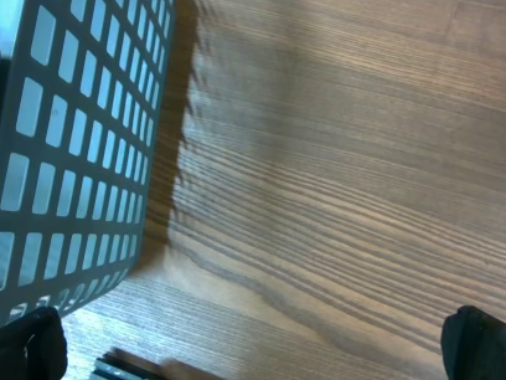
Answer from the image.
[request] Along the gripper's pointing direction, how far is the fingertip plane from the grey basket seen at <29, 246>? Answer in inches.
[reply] 3.9 in along the approach axis.
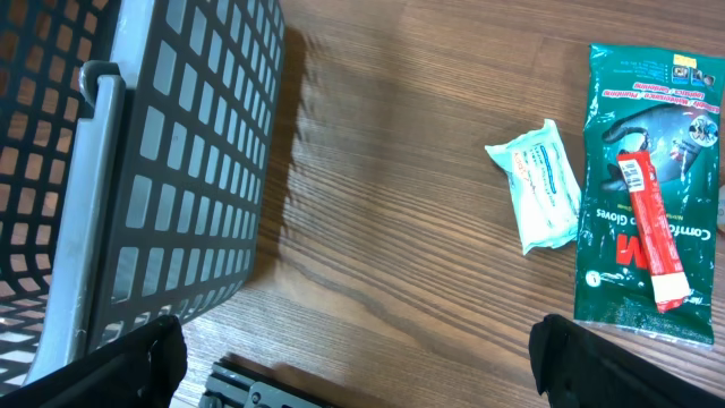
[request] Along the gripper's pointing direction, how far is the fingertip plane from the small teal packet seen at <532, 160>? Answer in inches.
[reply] 10.8 in along the approach axis.
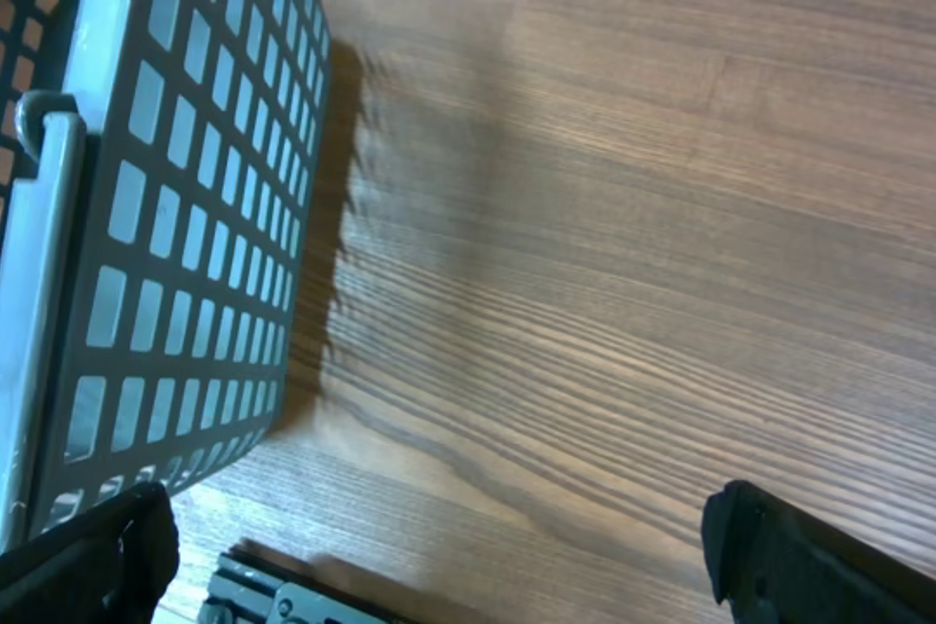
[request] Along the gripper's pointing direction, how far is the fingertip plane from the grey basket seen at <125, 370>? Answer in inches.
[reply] 3.9 in along the approach axis.
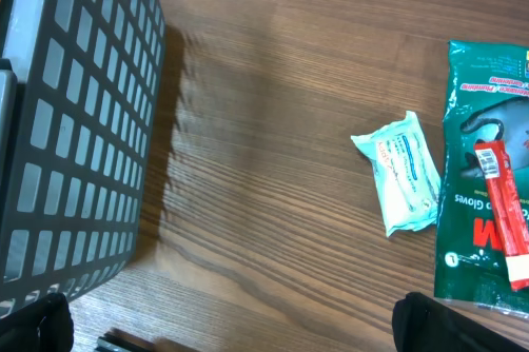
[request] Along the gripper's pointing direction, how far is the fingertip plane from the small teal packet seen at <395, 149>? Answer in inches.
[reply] 10.7 in along the approach axis.
